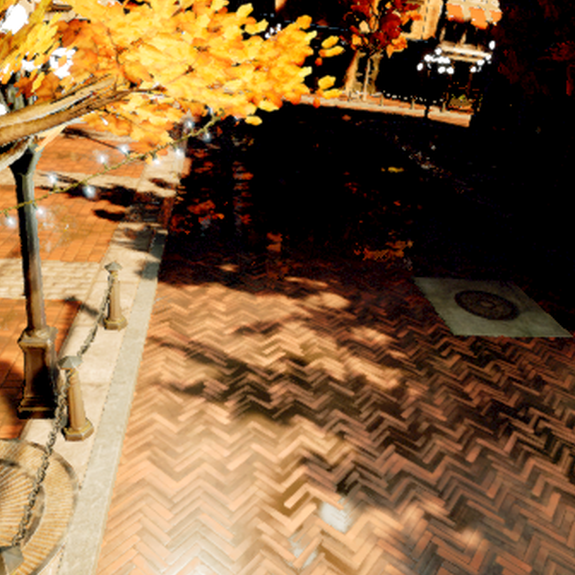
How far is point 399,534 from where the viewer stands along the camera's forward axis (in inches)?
191

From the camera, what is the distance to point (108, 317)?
711 centimetres

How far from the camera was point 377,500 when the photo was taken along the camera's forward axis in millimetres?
5168

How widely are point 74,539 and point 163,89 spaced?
352 cm

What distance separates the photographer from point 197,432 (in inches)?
228

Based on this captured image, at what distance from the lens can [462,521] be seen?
5030mm

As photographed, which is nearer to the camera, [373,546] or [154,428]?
[373,546]

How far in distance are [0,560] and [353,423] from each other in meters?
3.71

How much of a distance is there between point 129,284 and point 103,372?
7.23 feet

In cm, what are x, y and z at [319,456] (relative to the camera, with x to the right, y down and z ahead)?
(34, 171, 563)

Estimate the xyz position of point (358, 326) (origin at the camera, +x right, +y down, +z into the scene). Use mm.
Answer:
(1082, 564, 8126)

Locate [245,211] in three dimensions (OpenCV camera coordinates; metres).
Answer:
(-0.90, -1.73, 12.34)

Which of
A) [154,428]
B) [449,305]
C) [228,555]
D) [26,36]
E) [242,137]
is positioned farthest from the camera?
[242,137]

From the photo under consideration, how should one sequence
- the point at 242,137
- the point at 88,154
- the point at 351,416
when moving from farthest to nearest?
the point at 242,137 → the point at 88,154 → the point at 351,416

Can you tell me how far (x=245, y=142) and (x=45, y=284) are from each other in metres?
12.2

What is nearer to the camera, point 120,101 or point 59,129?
point 120,101

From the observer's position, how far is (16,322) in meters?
7.12

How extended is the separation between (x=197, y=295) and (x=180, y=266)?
1092 millimetres

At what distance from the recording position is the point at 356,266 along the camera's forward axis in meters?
10.2

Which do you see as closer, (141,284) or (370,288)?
(141,284)

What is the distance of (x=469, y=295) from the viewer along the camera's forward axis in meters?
9.49

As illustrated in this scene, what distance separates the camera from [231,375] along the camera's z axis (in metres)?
6.73

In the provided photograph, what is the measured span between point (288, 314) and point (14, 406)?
3808 millimetres
